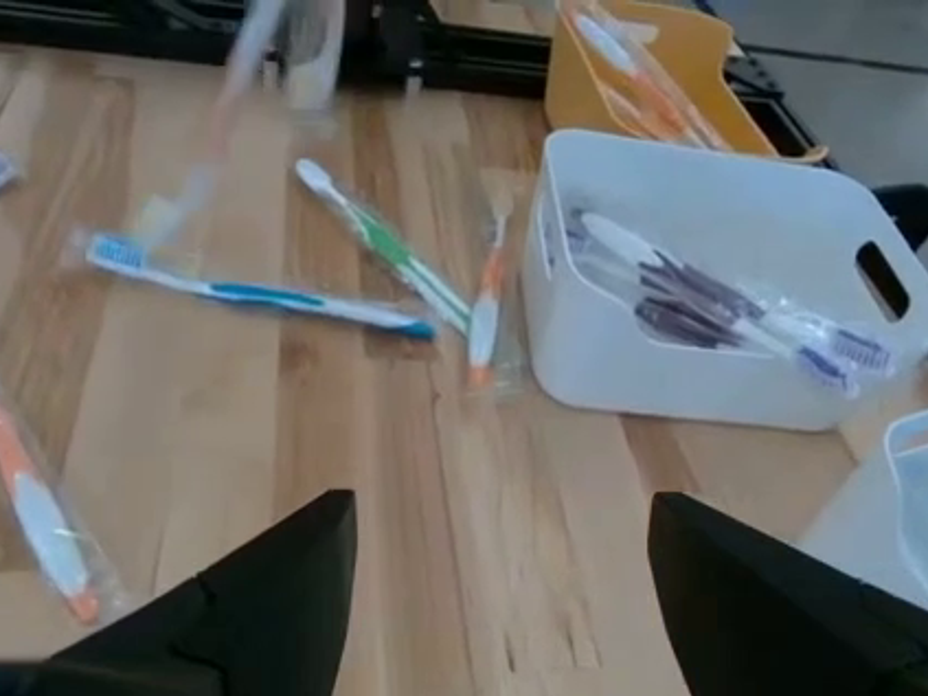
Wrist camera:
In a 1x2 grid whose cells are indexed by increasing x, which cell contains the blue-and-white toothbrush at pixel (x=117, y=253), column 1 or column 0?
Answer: column 0
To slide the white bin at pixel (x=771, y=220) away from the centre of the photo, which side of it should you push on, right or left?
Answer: left
